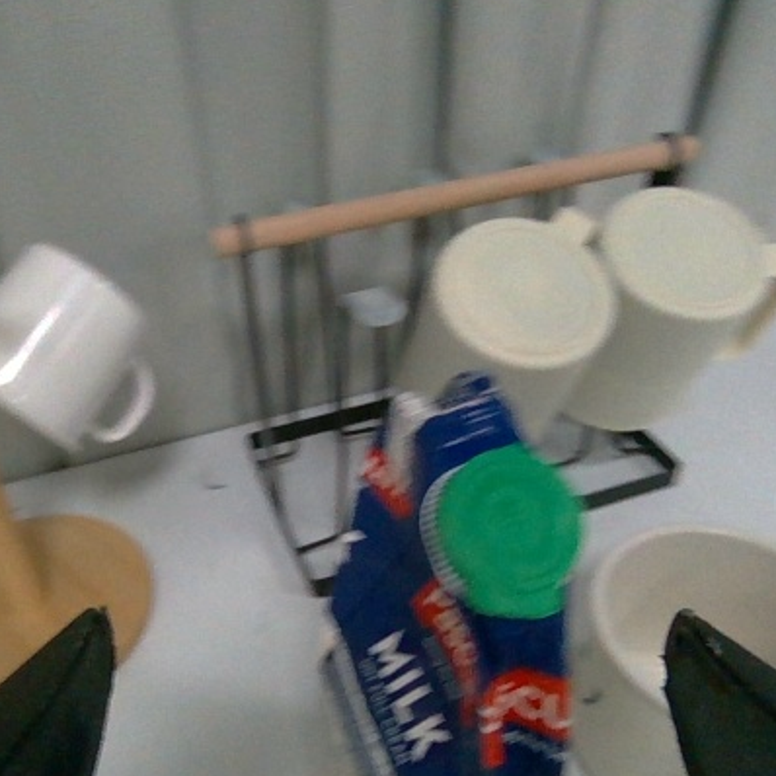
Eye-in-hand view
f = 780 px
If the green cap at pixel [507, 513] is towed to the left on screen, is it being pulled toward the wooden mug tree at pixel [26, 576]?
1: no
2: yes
2: yes
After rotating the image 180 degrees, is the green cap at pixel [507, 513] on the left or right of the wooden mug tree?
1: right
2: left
2: left
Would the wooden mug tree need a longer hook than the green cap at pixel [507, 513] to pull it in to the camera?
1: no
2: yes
2: yes
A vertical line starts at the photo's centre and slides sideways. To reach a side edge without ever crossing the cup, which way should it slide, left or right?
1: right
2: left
1: right
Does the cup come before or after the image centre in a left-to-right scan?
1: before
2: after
1: before
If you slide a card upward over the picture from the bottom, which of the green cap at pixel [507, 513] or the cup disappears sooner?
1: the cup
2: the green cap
2: the green cap
